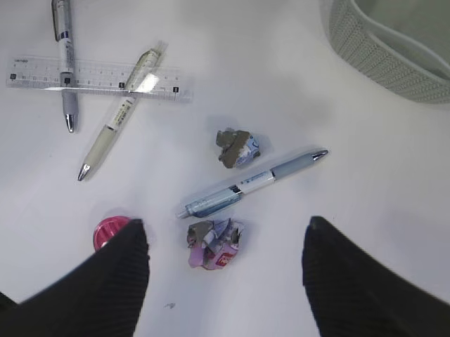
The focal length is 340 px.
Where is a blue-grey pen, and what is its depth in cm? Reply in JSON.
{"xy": [211, 203], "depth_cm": 30.8}
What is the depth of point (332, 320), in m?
0.09
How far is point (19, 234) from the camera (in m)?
0.32
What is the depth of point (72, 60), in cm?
33.0
